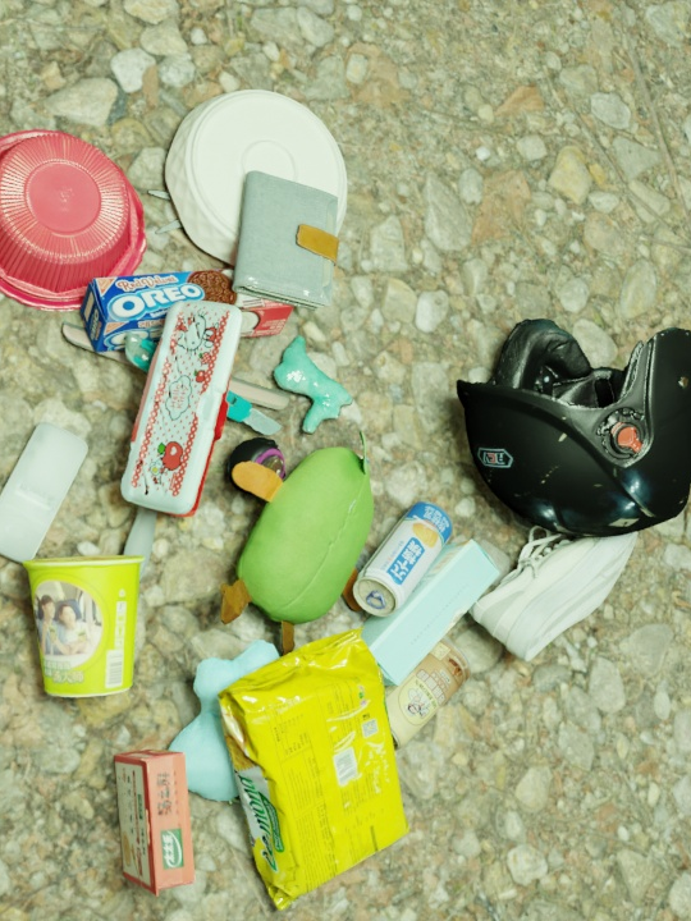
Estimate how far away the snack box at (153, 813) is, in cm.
104.9
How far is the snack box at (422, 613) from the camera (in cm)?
120.6
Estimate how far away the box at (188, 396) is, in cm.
109.8
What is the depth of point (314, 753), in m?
1.065
